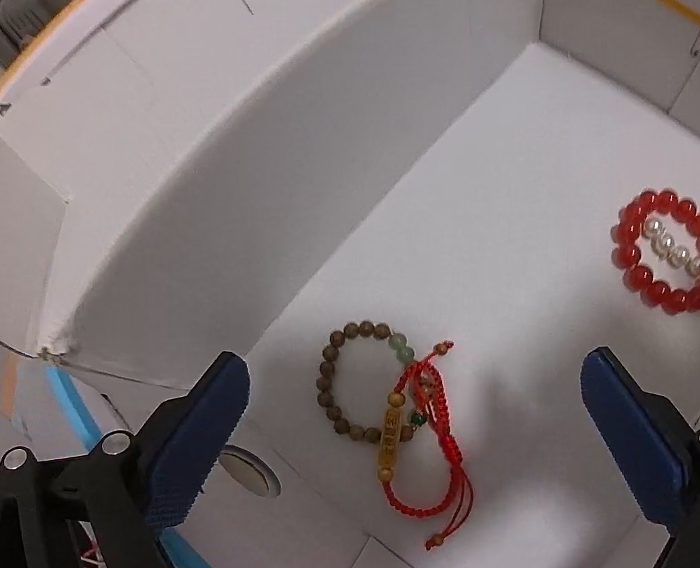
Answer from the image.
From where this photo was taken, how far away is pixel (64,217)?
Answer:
25.9 centimeters.
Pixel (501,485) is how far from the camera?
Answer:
18.0 centimeters.
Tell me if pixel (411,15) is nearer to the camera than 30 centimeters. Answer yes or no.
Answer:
Yes.
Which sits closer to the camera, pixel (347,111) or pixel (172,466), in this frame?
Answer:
Pixel (172,466).
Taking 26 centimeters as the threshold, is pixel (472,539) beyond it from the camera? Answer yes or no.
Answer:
No.
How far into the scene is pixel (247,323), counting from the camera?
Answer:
21.1 centimeters.
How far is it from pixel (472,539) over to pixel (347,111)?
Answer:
21.1 centimeters.
